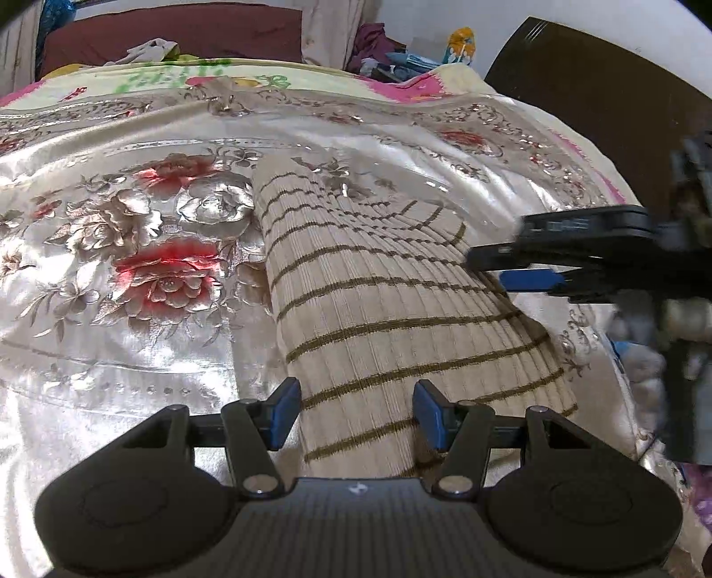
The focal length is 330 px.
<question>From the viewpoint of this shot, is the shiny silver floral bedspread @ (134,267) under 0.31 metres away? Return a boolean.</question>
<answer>True</answer>
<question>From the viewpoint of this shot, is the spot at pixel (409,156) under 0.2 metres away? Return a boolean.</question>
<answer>False</answer>
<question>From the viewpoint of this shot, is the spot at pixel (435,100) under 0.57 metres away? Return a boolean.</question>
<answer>False</answer>
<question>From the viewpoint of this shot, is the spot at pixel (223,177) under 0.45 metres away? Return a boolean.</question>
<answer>True</answer>
